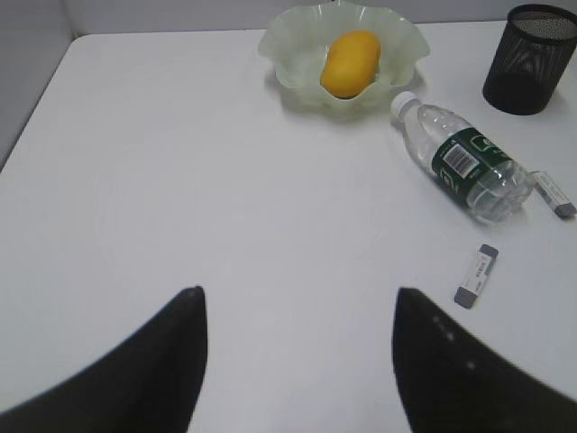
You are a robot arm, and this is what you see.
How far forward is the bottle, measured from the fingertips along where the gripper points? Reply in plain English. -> Around 328 mm forward.
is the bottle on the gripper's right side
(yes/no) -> yes
